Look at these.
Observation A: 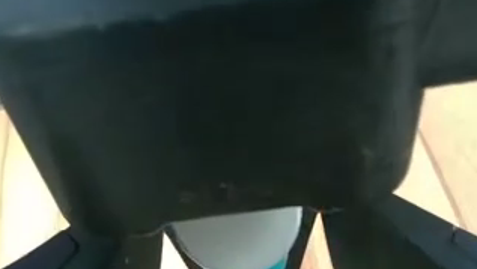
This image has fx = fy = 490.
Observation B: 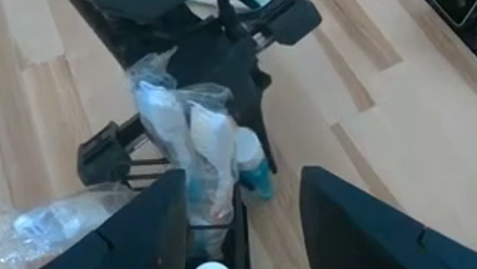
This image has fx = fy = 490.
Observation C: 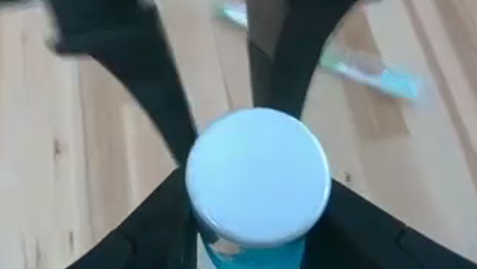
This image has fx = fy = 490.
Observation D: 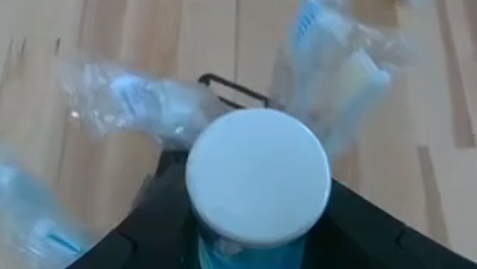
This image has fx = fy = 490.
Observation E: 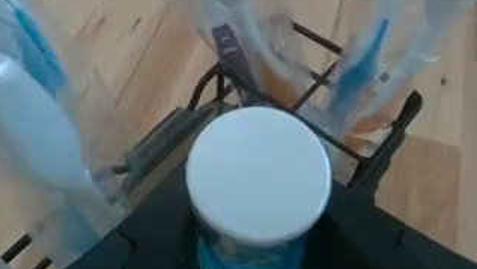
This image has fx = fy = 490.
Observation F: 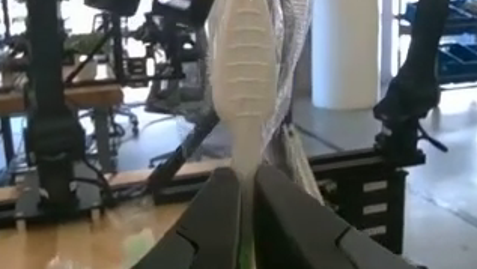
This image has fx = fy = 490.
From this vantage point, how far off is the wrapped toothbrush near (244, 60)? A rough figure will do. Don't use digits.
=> ten centimetres
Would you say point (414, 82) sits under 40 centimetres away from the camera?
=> no
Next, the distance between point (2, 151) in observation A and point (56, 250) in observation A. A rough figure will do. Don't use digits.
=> forty-one centimetres
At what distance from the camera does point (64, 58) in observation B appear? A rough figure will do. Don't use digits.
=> forty-four centimetres
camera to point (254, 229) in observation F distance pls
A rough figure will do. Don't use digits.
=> nine centimetres
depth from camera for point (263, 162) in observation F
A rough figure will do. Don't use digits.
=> ten centimetres
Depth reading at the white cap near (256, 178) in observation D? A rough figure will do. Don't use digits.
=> eight centimetres
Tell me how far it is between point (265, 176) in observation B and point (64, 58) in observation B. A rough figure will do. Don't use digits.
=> twenty-three centimetres
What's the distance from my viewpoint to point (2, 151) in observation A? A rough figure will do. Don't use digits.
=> forty-three centimetres
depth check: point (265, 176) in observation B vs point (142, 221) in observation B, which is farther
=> point (265, 176) in observation B
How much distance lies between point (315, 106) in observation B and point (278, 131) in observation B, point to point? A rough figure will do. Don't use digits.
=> four centimetres
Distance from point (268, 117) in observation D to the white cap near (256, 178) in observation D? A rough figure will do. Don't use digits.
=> one centimetre
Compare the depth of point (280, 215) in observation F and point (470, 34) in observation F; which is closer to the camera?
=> point (280, 215) in observation F
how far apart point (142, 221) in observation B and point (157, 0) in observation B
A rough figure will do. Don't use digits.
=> fifteen centimetres
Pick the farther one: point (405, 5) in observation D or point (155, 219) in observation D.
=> point (405, 5) in observation D
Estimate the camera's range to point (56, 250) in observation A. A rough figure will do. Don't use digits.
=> seven centimetres
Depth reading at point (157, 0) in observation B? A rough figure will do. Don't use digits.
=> twenty centimetres
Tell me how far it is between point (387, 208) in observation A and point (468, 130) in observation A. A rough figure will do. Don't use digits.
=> twenty-eight centimetres
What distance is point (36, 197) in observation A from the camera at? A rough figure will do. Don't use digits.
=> forty centimetres
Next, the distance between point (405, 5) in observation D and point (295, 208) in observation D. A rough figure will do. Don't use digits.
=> thirty-seven centimetres
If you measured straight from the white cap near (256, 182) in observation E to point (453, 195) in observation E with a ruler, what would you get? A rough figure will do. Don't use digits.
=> twenty-three centimetres
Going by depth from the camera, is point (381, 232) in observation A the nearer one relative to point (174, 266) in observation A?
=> yes
